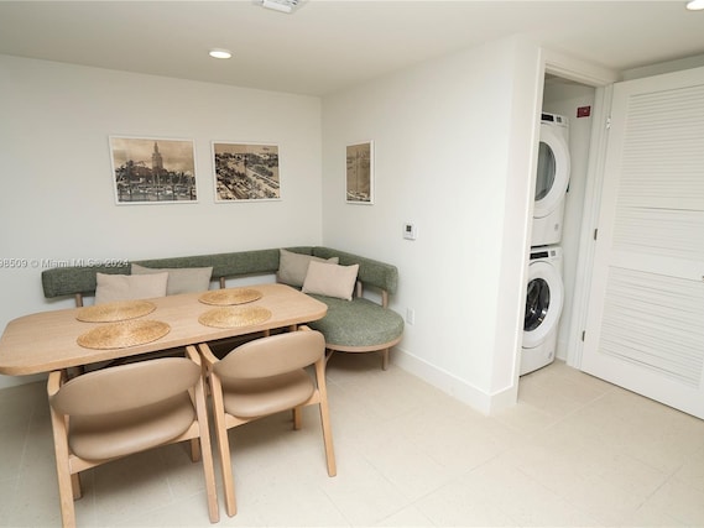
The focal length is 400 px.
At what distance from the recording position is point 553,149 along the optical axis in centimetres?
284

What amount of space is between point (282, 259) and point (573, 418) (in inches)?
104

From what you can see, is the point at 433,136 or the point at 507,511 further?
the point at 433,136

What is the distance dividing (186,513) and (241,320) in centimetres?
89

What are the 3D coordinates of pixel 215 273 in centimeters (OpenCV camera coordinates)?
(-119, 9, 355)

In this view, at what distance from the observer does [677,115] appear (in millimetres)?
2412

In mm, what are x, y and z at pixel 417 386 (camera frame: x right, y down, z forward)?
(486, 903, 2937)

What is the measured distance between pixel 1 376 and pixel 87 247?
1.08 metres

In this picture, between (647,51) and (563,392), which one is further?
(563,392)

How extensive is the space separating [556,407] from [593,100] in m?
2.22

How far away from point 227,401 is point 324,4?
1.90 m

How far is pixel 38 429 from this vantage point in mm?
2482

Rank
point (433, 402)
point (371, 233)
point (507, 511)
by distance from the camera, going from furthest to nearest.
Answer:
point (371, 233)
point (433, 402)
point (507, 511)

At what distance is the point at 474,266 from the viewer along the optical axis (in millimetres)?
2551

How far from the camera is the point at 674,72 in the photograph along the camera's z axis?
2407 mm

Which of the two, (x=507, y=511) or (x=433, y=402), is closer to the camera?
(x=507, y=511)

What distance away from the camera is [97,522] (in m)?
1.79

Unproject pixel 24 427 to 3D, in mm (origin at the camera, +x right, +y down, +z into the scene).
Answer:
(-1986, 991, 2506)

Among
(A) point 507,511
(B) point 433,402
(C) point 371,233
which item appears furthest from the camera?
(C) point 371,233

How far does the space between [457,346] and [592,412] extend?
37.4 inches

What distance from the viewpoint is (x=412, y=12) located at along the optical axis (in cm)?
193

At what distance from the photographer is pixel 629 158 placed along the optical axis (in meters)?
2.67

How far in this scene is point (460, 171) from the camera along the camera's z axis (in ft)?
8.38
